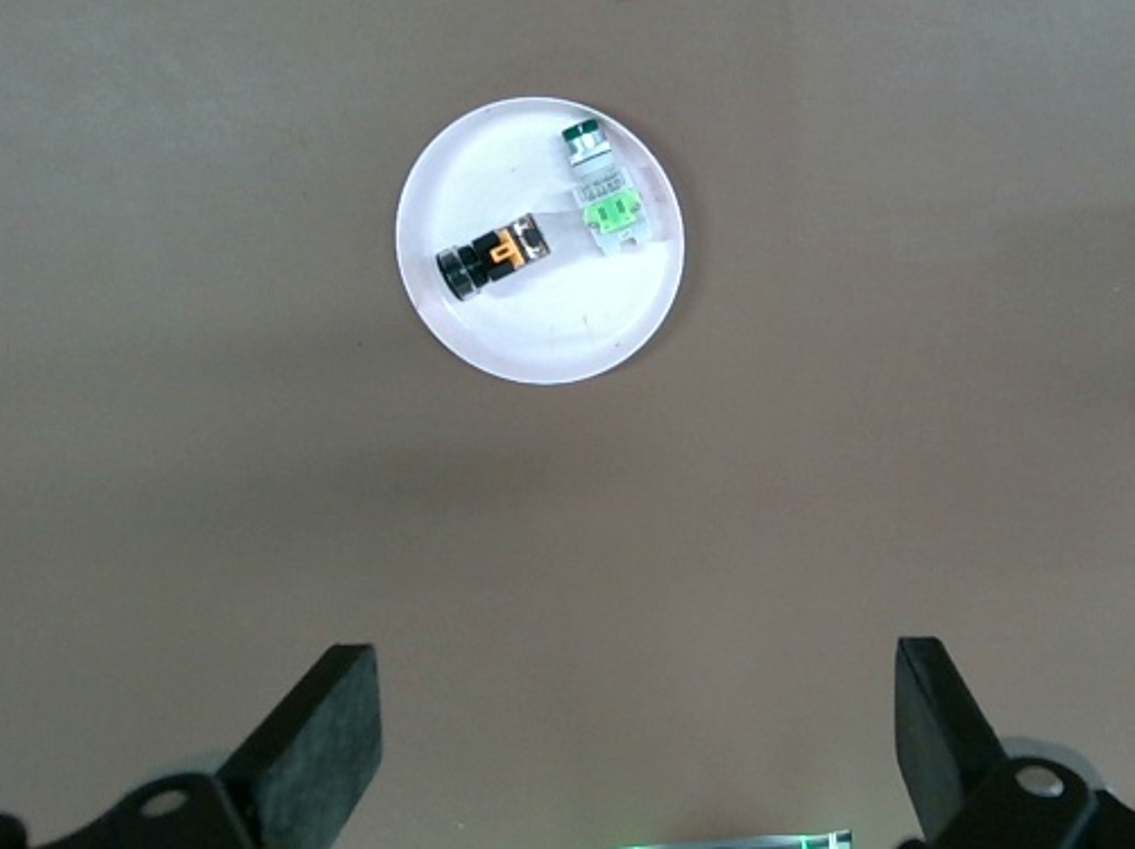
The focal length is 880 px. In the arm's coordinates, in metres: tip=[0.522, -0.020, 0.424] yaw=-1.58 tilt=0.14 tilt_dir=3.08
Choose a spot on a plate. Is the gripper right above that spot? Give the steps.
Plate: at (567, 318)
Going straight down, the gripper lands at: (686, 276)
Error right in the picture: about -0.080 m
Error up in the picture: about -0.027 m
Picture right, in the arm's axes = (cos(yaw), sin(yaw)) = (cos(-1.58), sin(-1.58)) = (-0.009, -1.000)
Picture up, in the arm's axes = (-sin(yaw), cos(yaw)) = (1.000, -0.009)
Move = error right * picture right + error up * picture up = -0.080 * (-0.009, -1.000) + (-0.027) * (1.000, -0.009) = (-0.026, 0.080) m
New position = tip + move = (0.522, -0.020) + (-0.026, 0.080) = (0.496, 0.060) m
Length of the move = sqrt((-0.026)^2 + 0.080^2) = 0.084 m
Lined up (within 0.02 m)? 0.084 >= 0.02, so no
